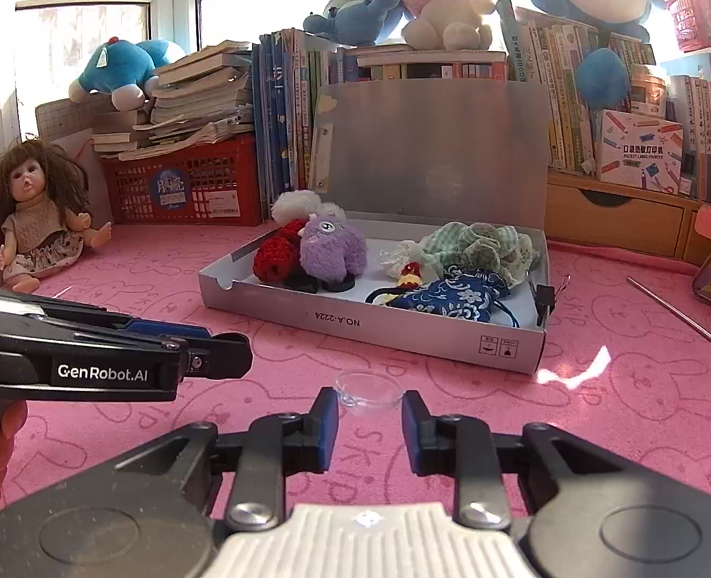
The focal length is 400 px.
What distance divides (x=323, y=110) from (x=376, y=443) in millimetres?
461

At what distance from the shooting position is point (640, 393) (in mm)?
222

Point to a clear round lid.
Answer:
[370,389]

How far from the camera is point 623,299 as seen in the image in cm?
34.1

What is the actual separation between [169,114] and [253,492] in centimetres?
67.4

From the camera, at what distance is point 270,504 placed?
0.06m

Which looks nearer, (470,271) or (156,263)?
(470,271)

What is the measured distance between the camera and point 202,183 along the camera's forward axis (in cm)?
61.1

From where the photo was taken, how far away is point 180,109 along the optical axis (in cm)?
56.0

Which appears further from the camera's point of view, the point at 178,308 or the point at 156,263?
the point at 156,263

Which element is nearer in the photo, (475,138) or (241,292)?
(241,292)

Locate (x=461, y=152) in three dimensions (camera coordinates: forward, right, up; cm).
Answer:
(46.6, 13.0, 17.0)

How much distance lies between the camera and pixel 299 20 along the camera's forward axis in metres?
0.68

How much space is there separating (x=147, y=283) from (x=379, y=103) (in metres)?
0.37

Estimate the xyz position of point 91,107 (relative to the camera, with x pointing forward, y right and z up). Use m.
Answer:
(0.618, -0.536, 0.371)

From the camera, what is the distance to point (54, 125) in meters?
0.56

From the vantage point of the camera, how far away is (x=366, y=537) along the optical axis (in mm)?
51

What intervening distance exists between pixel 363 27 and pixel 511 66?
0.22 m
